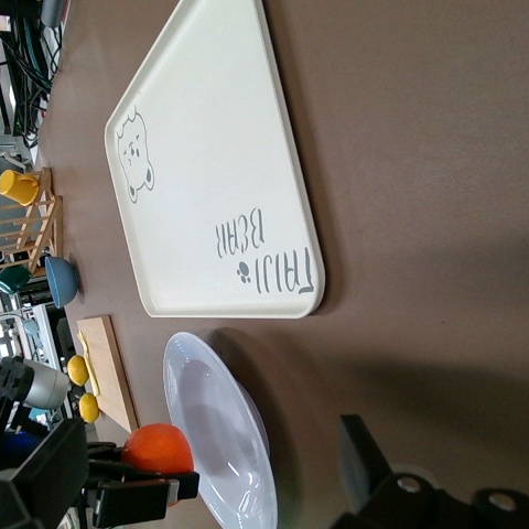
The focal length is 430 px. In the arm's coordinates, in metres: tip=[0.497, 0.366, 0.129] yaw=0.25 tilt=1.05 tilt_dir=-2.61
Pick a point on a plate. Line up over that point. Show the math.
Plate: pixel (229, 442)
Spot straight below the gripper: (424, 331)
Gap right in the image ≈ -0.188 m
Gap up in the image ≈ -0.216 m
Image right, in the arm's axes = (cos(yaw), sin(yaw)) = (cos(0.25), sin(0.25)) = (0.969, 0.247)
Image up, in the arm's axes = (-sin(yaw), cos(yaw)) = (-0.247, 0.969)
Move = gap right * image right + gap up * image up = -0.188 * (0.969, 0.247) + (-0.216) * (-0.247, 0.969) = (-0.129, -0.256) m
Target = tip + move = (0.497, 0.366) + (-0.129, -0.256) = (0.368, 0.110) m
Distance to move = sqrt((-0.129)^2 + (-0.256)^2) = 0.287 m
Lined up before moving (within 0.02 m)? 0.287 >= 0.02, so no
